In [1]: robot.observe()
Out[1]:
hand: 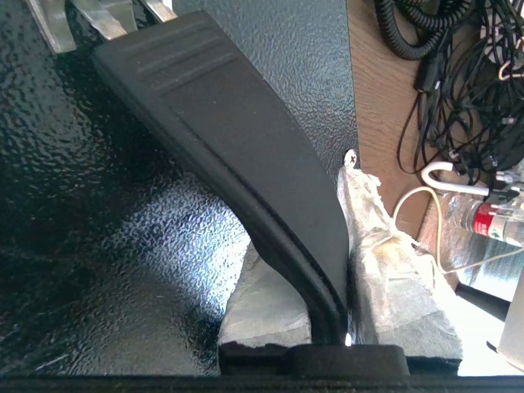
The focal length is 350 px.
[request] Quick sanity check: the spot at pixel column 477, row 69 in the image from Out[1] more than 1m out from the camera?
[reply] no
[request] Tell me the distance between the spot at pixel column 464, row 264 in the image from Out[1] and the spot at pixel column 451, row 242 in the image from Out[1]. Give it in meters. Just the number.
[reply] 0.113
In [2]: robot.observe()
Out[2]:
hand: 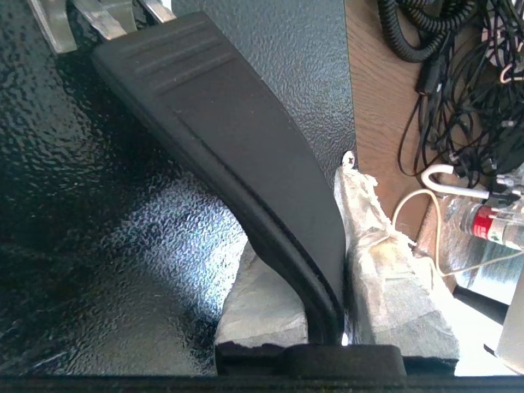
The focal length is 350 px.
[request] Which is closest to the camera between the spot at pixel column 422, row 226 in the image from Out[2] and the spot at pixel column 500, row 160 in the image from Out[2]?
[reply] spot at pixel column 422, row 226 in the image from Out[2]
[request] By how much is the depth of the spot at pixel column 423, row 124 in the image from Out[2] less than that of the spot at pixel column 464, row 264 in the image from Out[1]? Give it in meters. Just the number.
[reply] 0.203
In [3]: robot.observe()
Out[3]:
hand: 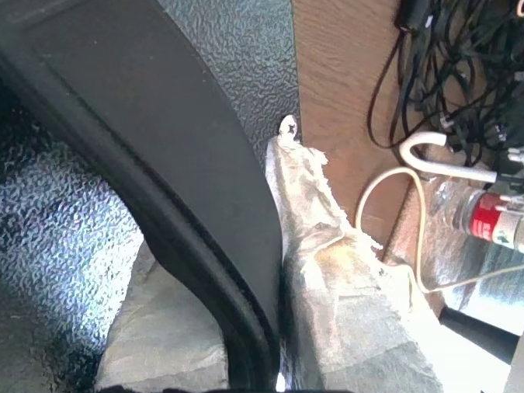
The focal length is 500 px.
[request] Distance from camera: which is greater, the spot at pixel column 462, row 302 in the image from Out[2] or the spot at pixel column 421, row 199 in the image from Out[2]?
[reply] spot at pixel column 462, row 302 in the image from Out[2]
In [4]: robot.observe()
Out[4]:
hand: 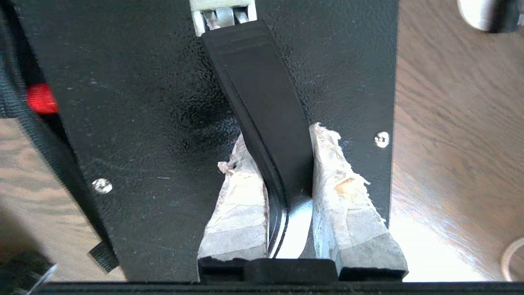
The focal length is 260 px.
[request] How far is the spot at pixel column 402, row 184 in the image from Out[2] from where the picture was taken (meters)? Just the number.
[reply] 0.690
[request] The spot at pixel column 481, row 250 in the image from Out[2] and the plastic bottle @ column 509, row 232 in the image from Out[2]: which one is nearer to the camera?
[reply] plastic bottle @ column 509, row 232 in the image from Out[2]
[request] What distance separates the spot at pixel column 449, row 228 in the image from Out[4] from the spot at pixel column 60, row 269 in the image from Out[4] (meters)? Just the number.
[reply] 0.701
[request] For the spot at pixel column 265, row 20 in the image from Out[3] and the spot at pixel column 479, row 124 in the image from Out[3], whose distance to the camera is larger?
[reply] spot at pixel column 479, row 124 in the image from Out[3]
